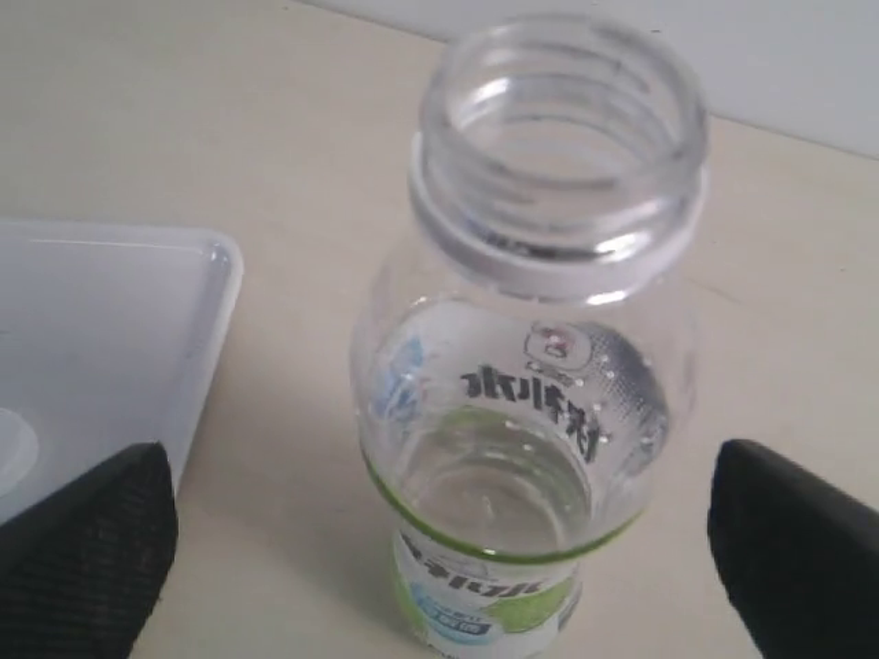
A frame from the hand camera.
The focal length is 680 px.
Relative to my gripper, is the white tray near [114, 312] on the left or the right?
left
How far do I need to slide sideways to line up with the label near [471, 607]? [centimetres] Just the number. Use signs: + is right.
0.9
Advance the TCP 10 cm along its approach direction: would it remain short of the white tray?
yes
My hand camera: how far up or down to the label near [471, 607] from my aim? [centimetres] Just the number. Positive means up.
-7.5
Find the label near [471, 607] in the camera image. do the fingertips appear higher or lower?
higher
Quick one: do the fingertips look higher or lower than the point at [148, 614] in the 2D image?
higher
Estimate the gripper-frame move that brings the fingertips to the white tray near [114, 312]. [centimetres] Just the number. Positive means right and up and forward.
[-16.6, -5.4, 23.0]
